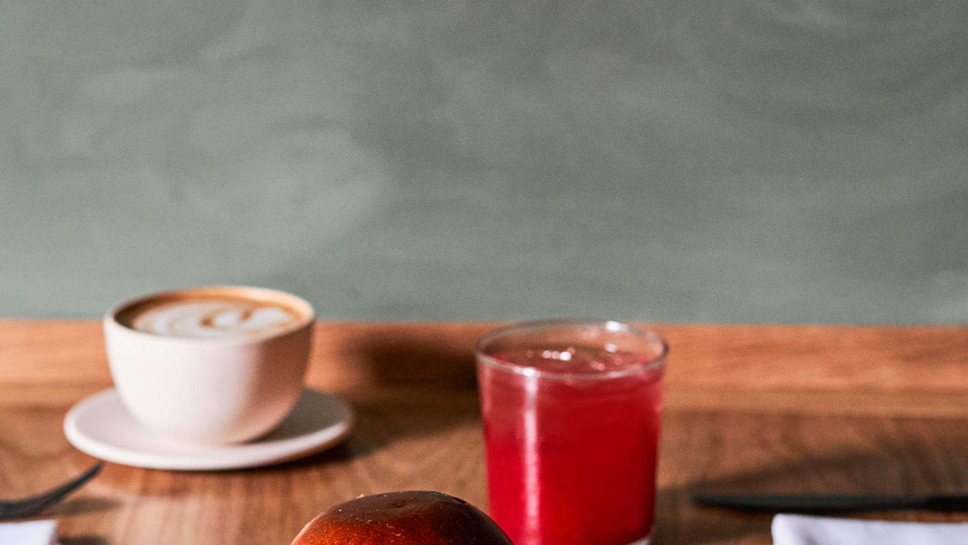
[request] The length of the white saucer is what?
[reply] 14.0 centimeters
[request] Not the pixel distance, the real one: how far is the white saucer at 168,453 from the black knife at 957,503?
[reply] 37.8 centimeters
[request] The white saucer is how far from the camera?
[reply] 110.7 centimeters
